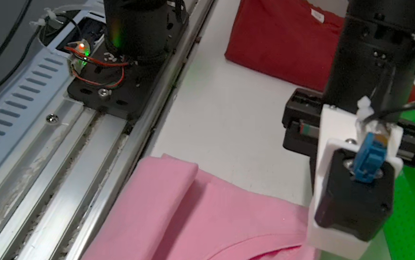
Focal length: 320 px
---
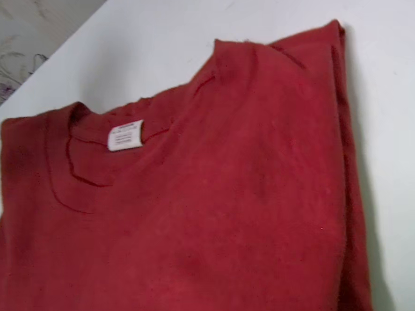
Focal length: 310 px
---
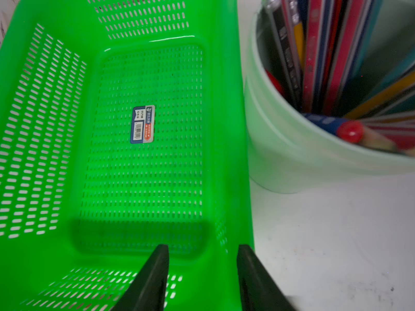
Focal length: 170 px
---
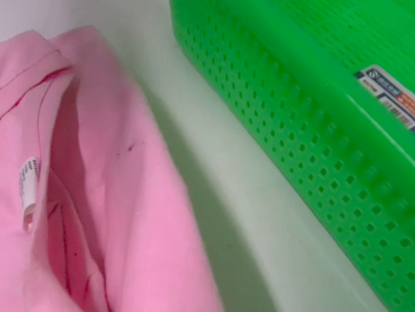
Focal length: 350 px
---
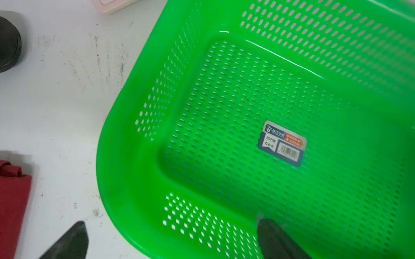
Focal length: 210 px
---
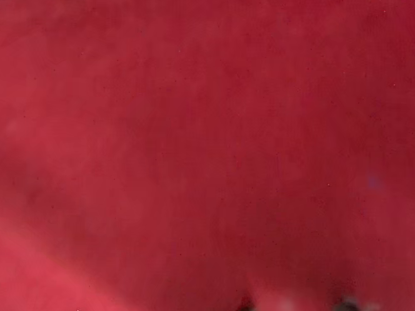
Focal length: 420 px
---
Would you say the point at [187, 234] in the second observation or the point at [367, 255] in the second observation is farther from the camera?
Farther: the point at [187, 234] in the second observation
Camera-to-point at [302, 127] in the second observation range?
Looks like 15.7 cm.
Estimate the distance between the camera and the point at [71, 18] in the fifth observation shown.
The camera is 22.9 cm from the point at [71, 18] in the fifth observation shown.
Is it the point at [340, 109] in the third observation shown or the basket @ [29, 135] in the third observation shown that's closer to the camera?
The point at [340, 109] in the third observation shown sits closer.
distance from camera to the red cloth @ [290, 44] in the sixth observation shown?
Looks like 8.0 cm.
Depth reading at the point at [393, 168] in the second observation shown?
Maybe 12.8 cm.
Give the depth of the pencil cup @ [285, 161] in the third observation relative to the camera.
Its depth is about 11.0 cm.
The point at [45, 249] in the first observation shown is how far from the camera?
Looks like 25.9 cm.
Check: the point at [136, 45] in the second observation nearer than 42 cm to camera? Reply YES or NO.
YES
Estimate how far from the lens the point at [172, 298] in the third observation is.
I'd say 15.6 cm.
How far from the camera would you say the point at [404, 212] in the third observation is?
Close to 19.2 cm.
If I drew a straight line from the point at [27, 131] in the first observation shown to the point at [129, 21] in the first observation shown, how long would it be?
It comes to 13.6 cm.
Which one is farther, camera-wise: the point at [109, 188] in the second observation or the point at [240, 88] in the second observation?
Probably the point at [109, 188] in the second observation.
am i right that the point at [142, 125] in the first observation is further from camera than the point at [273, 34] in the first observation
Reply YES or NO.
NO
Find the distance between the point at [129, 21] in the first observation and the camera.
36.1 cm or so.
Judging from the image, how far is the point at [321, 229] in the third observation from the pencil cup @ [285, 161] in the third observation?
I'd say 13.4 cm.
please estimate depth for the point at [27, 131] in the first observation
Around 32.9 cm.
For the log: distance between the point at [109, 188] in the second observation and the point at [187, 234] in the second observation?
9.2 cm or so.
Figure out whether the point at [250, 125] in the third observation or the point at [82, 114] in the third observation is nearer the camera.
It's the point at [250, 125] in the third observation.
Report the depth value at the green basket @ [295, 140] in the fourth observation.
Around 19.7 cm.
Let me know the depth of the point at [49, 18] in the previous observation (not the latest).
About 22.3 cm.
